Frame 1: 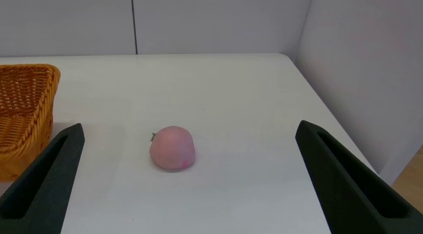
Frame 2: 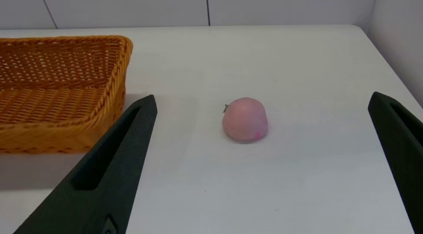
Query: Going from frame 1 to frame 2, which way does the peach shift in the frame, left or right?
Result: right
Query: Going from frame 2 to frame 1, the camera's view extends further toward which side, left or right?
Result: right
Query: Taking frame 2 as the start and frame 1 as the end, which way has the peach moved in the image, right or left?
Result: left
